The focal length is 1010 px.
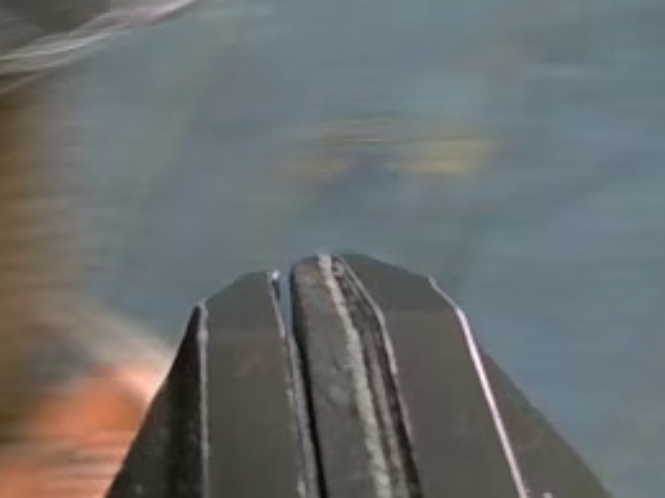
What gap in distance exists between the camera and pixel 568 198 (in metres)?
0.256

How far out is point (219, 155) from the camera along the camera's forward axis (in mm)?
258

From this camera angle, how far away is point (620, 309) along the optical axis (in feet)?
0.783

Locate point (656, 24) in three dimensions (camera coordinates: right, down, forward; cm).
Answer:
(8.8, -6.2, 28.7)

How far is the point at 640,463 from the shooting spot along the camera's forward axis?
8.49 inches

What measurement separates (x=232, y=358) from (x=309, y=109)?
0.204 metres

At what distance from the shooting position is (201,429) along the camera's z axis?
0.068 meters

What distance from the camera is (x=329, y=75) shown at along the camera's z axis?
0.281 m

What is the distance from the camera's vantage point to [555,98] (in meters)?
0.275

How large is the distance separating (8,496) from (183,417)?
84 millimetres

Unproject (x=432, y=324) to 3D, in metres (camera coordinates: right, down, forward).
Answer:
(0.008, 0.006, 0.079)

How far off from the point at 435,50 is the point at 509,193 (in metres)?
0.056

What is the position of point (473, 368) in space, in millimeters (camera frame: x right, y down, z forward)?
(10, 9, 75)

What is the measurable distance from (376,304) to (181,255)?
0.521ft

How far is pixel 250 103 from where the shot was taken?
273 millimetres

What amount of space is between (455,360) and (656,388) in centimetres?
16.6

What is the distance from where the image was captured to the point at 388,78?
0.281m
